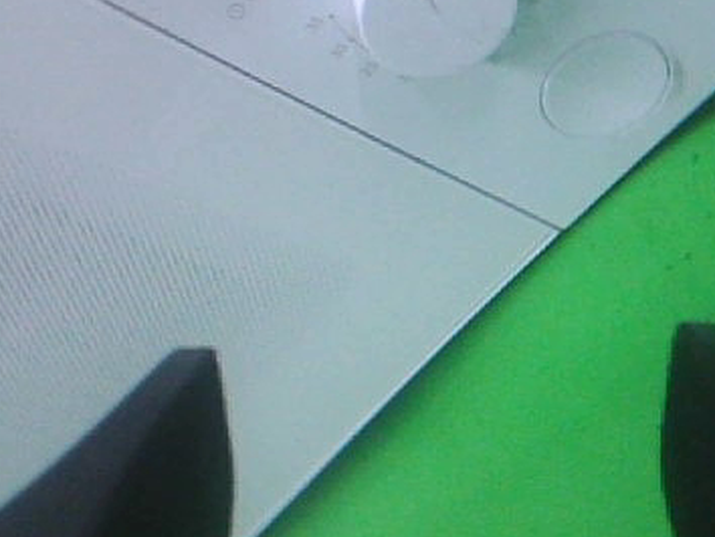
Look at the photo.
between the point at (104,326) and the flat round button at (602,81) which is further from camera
The point at (104,326).
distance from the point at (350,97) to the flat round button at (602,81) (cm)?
~6.5 centimeters.
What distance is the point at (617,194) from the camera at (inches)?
~11.6 inches.
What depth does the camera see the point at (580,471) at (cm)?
~27.3 centimeters.
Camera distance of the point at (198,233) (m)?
~0.279 meters.
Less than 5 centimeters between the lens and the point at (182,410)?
No.
